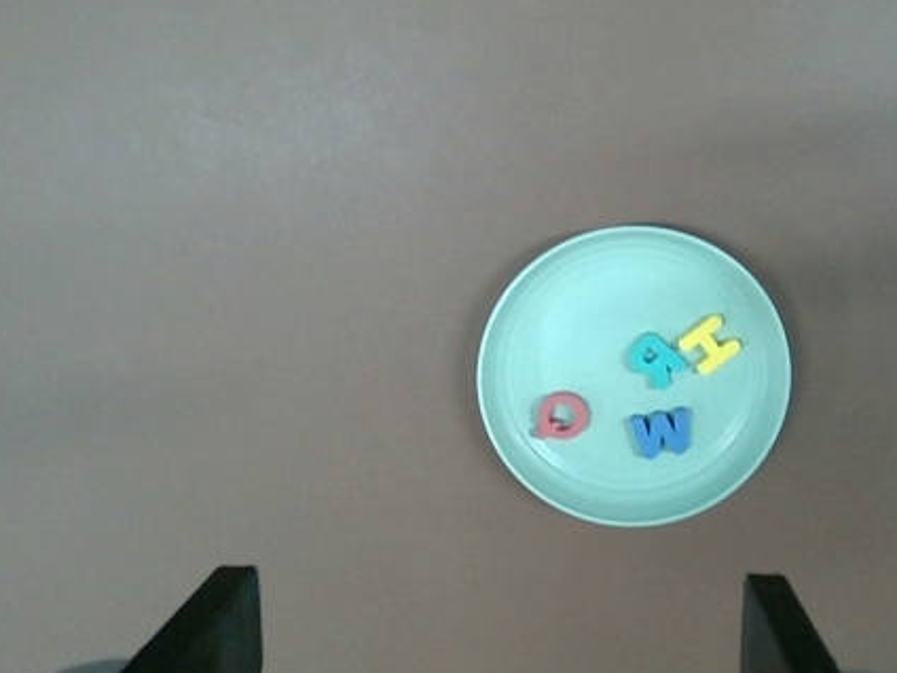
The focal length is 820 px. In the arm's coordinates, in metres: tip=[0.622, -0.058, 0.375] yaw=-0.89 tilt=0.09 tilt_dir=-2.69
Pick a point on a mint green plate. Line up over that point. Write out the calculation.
Mint green plate: at (563, 326)
Spot straight below the gripper: (550, 301)
Error right in the image ≈ 0.008 m
Error up in the image ≈ -0.018 m
Image right, in the arm's axes = (cos(yaw), sin(yaw)) = (cos(-0.89), sin(-0.89)) = (0.629, -0.777)
Image up, in the arm's axes = (-sin(yaw), cos(yaw)) = (0.777, 0.629)
Move = error right × image right + error up × image up = 0.008 × (0.629, -0.777) + (-0.018) × (0.777, 0.629) = (-0.009, -0.018) m
Target = tip + move = (0.622, -0.058) + (-0.009, -0.018) = (0.613, -0.076) m
Distance to move = √((-0.009)² + (-0.018)²) = 0.02012 m
Lined up to begin with (within 0.02 m)? 0.02012 ≥ 0.02, so no
